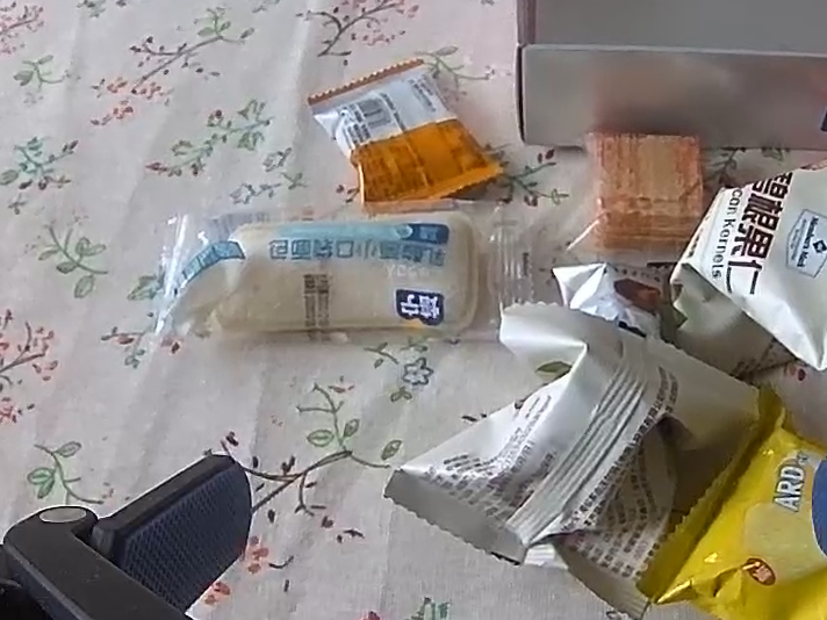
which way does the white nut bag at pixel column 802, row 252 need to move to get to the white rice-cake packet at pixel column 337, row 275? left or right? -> left
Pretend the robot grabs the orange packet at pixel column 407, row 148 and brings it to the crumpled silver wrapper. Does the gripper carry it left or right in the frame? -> right
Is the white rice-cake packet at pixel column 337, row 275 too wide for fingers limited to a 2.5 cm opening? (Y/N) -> Y
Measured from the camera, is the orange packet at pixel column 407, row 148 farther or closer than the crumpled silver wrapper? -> farther
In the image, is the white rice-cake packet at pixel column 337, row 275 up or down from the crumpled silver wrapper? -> up
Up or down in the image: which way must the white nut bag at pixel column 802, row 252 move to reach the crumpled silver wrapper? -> down
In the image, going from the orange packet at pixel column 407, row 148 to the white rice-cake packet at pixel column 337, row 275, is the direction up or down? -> down
